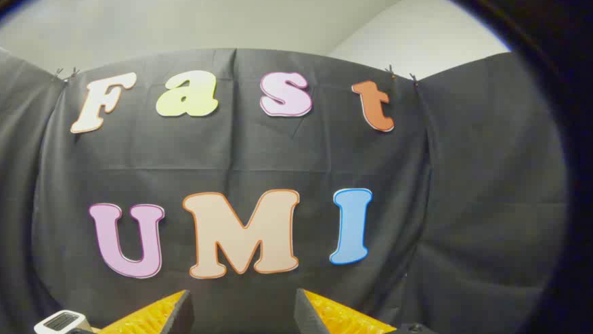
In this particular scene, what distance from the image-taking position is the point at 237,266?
60.2 cm

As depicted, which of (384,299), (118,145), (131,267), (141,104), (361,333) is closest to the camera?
(361,333)

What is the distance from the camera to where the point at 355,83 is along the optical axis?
960mm

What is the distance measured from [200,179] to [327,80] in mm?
715

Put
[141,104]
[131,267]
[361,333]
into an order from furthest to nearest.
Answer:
[141,104], [131,267], [361,333]

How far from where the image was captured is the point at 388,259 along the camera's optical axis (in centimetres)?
79.3

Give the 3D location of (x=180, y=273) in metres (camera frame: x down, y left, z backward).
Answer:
(0.380, 0.359, -0.552)

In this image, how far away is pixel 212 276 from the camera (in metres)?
0.57

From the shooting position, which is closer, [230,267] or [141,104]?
[230,267]

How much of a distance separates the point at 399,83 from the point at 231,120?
3.074 feet

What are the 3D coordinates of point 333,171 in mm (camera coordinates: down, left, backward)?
(16, -133, -789)

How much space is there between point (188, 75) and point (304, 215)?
0.76m

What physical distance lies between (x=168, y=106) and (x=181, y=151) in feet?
0.73

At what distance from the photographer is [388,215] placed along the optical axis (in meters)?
0.83

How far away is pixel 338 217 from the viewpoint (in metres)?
0.75

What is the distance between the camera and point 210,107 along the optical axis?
0.74m

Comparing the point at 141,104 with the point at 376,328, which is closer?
the point at 376,328

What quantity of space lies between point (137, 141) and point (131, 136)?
4.1 centimetres

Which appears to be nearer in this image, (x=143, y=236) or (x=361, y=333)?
(x=361, y=333)

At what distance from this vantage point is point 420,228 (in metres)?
0.88

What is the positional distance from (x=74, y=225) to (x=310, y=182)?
0.89m

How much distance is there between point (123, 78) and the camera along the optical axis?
679mm

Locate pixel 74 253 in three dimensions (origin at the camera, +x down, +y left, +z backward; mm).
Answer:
(325, 803, -435)
